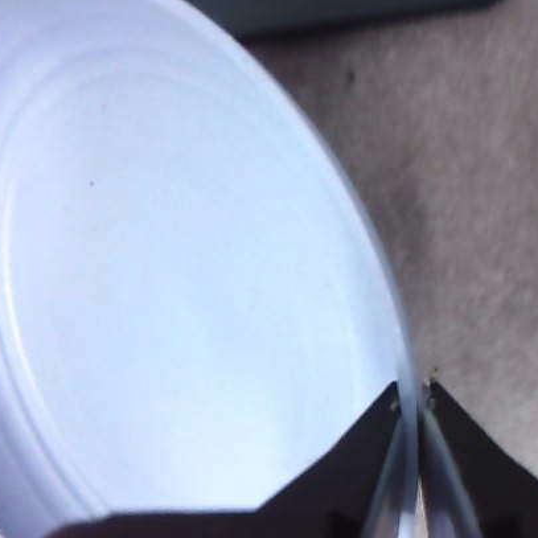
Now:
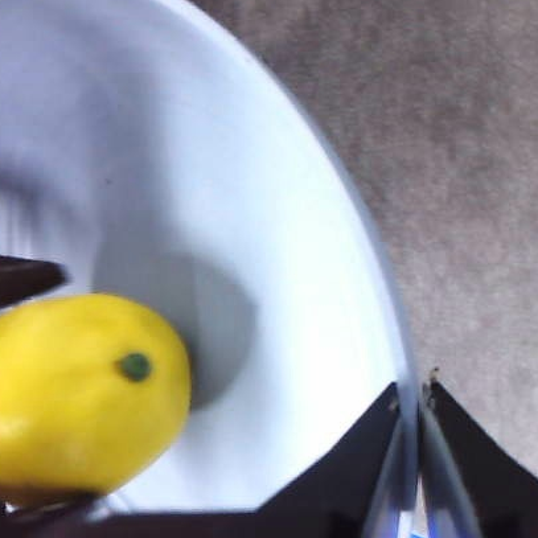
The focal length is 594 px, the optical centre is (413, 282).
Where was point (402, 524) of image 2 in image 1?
moved
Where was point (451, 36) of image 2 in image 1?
hidden
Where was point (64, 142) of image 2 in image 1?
out of view
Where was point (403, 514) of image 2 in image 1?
moved
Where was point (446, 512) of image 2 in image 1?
on the gripper
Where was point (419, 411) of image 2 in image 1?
on the gripper
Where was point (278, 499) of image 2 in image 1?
on the gripper
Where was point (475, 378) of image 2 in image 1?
hidden
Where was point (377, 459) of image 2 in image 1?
on the gripper
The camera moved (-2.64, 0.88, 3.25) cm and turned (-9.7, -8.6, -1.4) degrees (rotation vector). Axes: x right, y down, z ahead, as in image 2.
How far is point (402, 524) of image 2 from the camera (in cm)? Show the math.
In image 1: it moved, so can't triangulate
Depth ≈ 11.6 cm
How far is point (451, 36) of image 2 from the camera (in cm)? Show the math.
In image 1: hidden, so can't triangulate
Depth ≈ 22.4 cm
